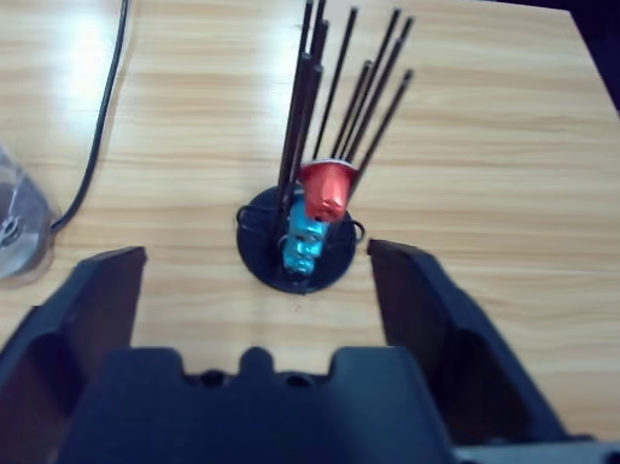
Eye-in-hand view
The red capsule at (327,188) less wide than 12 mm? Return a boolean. False
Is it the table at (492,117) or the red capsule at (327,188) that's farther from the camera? The table is further.
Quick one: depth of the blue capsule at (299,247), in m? Maybe 0.258 m.
